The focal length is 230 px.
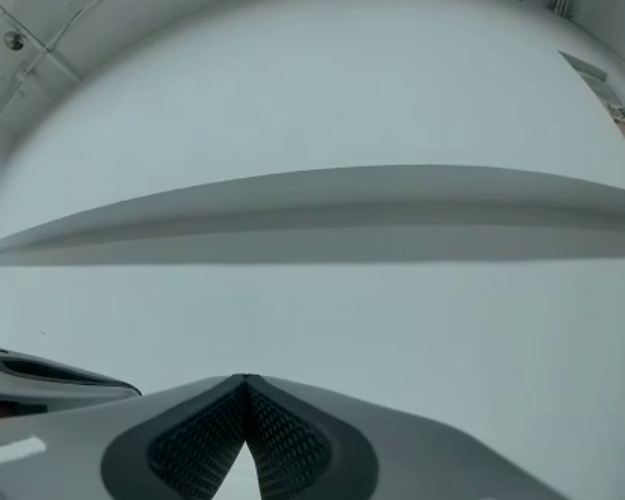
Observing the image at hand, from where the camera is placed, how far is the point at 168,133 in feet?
2.025

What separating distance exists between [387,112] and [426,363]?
606 mm

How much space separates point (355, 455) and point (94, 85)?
2.251 metres

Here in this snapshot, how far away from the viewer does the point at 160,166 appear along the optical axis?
0.566 m

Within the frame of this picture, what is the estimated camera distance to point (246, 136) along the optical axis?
56.0cm

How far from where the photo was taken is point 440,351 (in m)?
0.500

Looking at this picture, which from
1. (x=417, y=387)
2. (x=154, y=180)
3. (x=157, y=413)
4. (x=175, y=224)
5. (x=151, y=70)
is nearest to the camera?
(x=157, y=413)

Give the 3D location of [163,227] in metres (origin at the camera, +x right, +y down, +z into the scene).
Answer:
(-0.512, -0.087, 0.683)

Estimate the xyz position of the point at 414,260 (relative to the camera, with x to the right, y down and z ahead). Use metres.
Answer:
(0.260, 0.025, 0.581)

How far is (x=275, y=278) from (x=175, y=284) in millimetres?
318

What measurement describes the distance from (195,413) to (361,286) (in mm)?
536

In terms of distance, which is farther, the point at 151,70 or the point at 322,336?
the point at 151,70

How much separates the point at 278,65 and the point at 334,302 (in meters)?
0.782

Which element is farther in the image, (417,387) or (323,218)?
(323,218)

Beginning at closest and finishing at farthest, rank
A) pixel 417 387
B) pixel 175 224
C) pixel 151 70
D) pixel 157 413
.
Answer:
pixel 157 413 < pixel 417 387 < pixel 175 224 < pixel 151 70

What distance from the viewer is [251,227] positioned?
2.135ft

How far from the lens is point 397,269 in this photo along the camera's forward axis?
0.577 metres

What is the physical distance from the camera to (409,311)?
539mm

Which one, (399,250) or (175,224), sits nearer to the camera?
(399,250)

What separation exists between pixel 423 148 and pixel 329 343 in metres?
0.496

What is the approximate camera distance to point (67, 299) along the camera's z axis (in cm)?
62.0

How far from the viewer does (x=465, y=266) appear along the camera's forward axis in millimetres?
565

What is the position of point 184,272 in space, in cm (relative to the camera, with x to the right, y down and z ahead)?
(-38.4, 6.7, 61.6)
